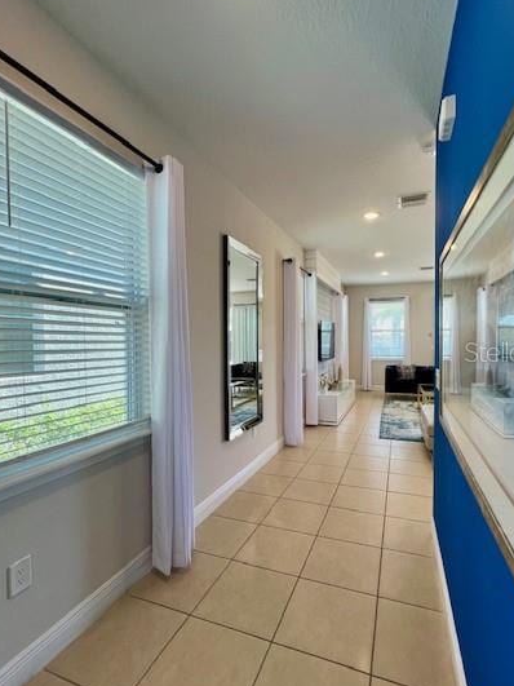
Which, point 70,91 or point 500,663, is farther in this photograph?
point 70,91

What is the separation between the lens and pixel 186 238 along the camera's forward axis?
7.74ft

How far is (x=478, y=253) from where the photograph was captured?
103 cm

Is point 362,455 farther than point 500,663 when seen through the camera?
Yes

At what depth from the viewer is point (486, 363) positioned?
977 millimetres

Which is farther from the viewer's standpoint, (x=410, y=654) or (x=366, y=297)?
(x=366, y=297)

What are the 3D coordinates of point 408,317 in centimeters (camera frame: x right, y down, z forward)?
(365, -61, 833)

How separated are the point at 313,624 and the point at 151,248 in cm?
199

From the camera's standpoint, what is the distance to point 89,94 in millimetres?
1690

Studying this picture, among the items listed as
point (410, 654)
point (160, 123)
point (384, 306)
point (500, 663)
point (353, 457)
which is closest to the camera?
point (500, 663)

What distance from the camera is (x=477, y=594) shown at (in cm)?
102

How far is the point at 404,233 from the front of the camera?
4.27 metres

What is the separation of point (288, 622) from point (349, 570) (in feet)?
1.65

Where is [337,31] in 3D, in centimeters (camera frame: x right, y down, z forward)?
(35, -132, 152)

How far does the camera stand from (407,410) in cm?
613

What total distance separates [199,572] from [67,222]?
1.89m

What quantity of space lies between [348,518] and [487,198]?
7.46 feet

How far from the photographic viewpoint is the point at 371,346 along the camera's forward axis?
8671 mm

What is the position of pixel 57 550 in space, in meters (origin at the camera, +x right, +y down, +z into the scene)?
(-0.83, 0.87, 1.51)

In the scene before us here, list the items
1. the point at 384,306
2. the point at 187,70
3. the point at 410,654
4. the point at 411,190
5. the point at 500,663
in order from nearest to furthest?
the point at 500,663
the point at 410,654
the point at 187,70
the point at 411,190
the point at 384,306

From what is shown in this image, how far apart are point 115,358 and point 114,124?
45.4 inches

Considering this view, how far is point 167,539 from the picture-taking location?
6.26 feet

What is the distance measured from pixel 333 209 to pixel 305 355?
2.13 m
